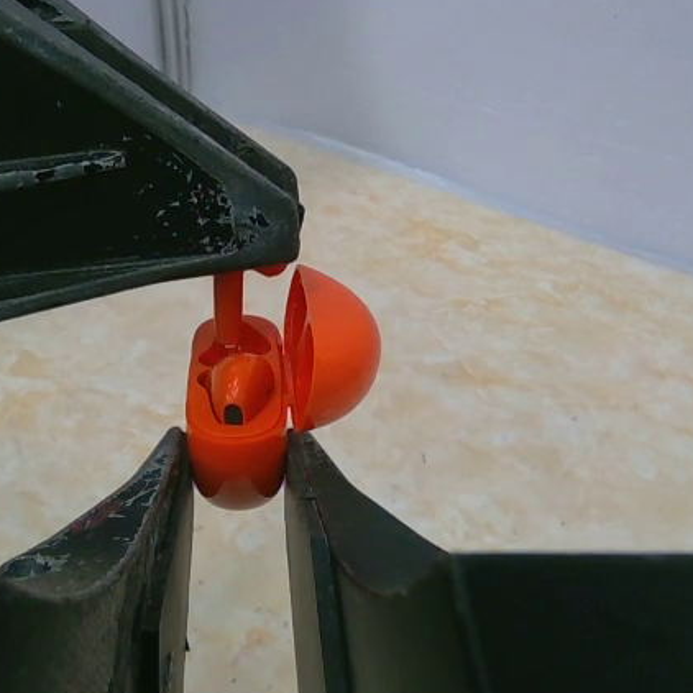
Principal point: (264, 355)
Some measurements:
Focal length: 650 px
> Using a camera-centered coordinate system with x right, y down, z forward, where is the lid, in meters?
0.013, -0.003, 0.122
